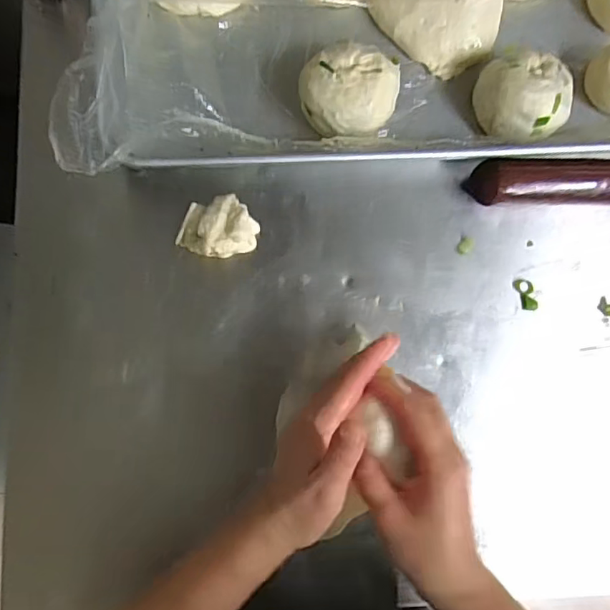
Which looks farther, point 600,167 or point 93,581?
point 600,167

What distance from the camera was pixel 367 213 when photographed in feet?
1.484

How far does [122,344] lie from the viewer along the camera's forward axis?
0.423 meters

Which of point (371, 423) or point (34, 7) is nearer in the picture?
point (371, 423)

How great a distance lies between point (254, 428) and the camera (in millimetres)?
426

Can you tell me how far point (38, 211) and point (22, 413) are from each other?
0.518 feet

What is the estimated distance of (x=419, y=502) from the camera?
34.0 cm

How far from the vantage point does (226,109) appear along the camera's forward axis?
454 millimetres

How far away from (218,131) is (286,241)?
10.1 cm

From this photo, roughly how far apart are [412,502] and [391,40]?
0.378 metres

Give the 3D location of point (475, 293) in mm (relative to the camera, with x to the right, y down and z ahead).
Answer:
(146, -10, 457)

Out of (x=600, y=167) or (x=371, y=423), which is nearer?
(x=371, y=423)

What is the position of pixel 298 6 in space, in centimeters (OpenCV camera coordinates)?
(-0.5, -25.9, 46.1)

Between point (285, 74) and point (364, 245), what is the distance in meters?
0.164

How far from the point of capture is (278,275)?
1.441 ft

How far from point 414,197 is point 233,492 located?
0.285 m

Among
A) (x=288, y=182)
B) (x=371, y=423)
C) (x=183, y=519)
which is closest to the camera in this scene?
(x=371, y=423)

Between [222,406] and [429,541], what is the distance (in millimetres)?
185

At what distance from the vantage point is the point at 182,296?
17.11 inches

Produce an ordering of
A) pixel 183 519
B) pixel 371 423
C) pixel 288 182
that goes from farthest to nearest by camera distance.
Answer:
pixel 288 182 → pixel 183 519 → pixel 371 423

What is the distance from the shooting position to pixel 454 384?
44.7 cm

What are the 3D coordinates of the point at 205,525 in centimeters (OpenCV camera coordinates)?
(-7.5, 16.8, 40.4)

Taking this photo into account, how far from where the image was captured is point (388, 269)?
45.1cm
